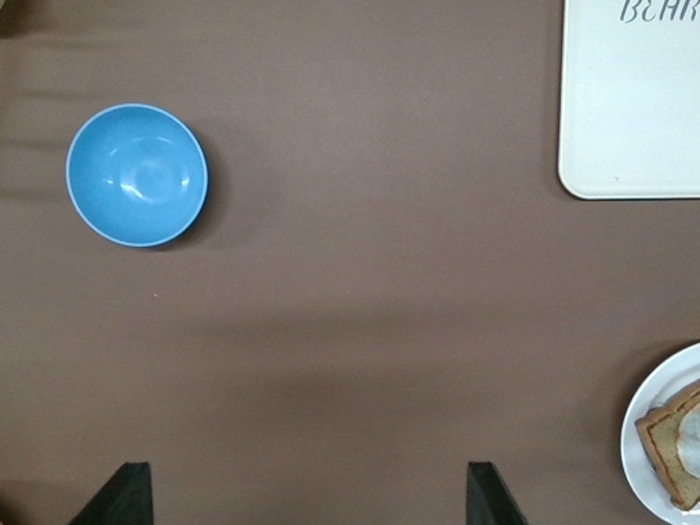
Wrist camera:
Query: What's the camera's distance to point <434, 291>? Use a full sentence.
Result: Judging by eye, point <434, 291> is 0.574 meters from the camera.
Query: how far away is point <93, 403> from point <434, 291>
Use a full sentence.
Result: Between point <434, 291> and point <93, 403>, the distance is 0.395 meters.
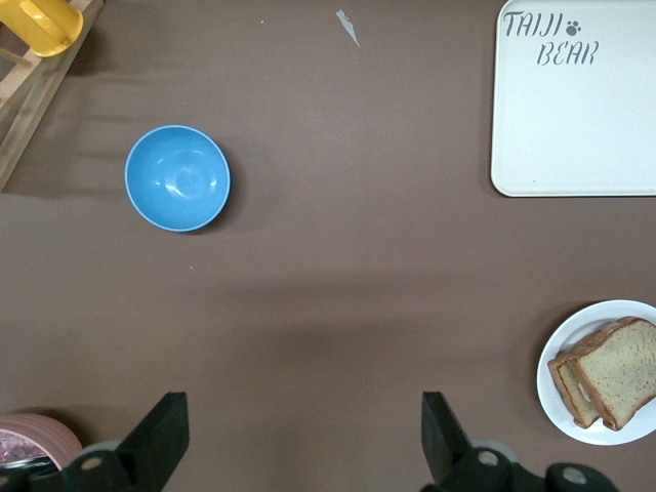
Query: What's the camera's distance to point <54, 421>? Use a full sentence.
Result: Judging by eye, point <54, 421> is 0.569 meters from the camera.
Query: how far away is point <509, 322> from point <296, 99>
Use a full sentence.
Result: Between point <296, 99> and point <509, 322>, the distance is 0.444 meters.
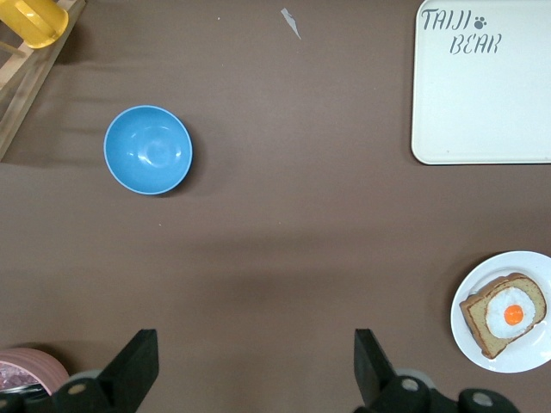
Query: What's the camera's distance to point <282, 365>? Use a full sentence.
Result: Judging by eye, point <282, 365> is 0.605 meters from the camera.
Query: how far away is point <484, 24> from point <207, 239>
Use a full sentence.
Result: Between point <207, 239> and point <484, 24>, the distance is 0.575 meters.
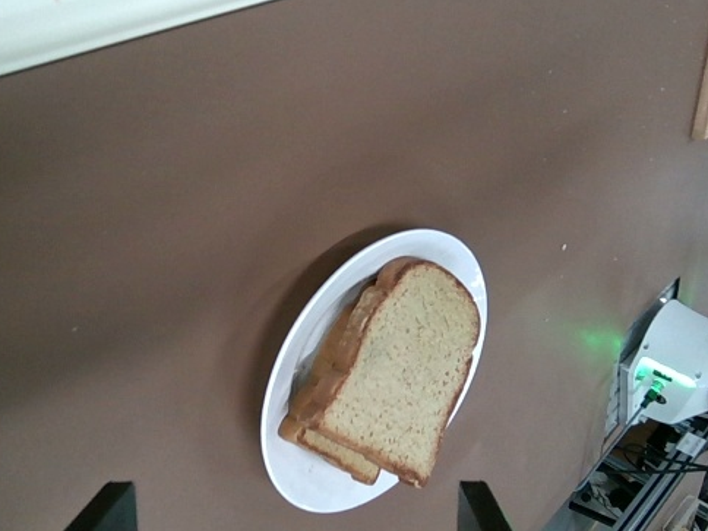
Query: What's the camera's distance to point <217, 297>? Use a full sentence.
Result: Judging by eye, point <217, 297> is 0.326 meters from the camera.
Query: how far away is point <442, 256> from point <185, 499>
Use a full sentence.
Result: Between point <185, 499> and point <442, 256>, the distance is 0.241 meters.
